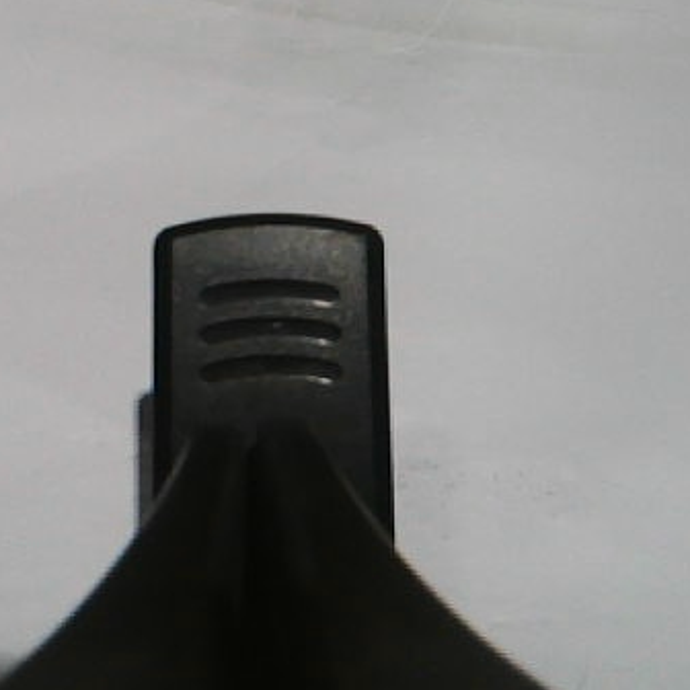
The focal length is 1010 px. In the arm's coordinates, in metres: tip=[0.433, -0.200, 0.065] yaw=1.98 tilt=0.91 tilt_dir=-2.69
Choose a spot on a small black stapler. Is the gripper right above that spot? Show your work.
Small black stapler: pixel (274, 356)
Where the gripper would land: (259, 617)
Offset right in the picture ≈ 0.003 m
Offset up in the picture ≈ 0.017 m
Picture right, in the arm's axes = (cos(yaw), sin(yaw)) = (cos(1.98), sin(1.98)) = (-0.398, 0.917)
Picture up, in the arm's axes = (-sin(yaw), cos(yaw)) = (-0.917, -0.398)
Move = offset right * picture right + offset up * picture up = 0.003 * (-0.398, 0.917) + 0.017 * (-0.917, -0.398) = (-0.017, -0.004) m
Goal = tip + move = (0.433, -0.200) + (-0.017, -0.004) = (0.416, -0.204) m
Length of the move = sqrt((-0.017)^2 + (-0.004)^2) = 0.017 m
Lined up (within 0.02 m)? 0.017 < 0.02, so yes
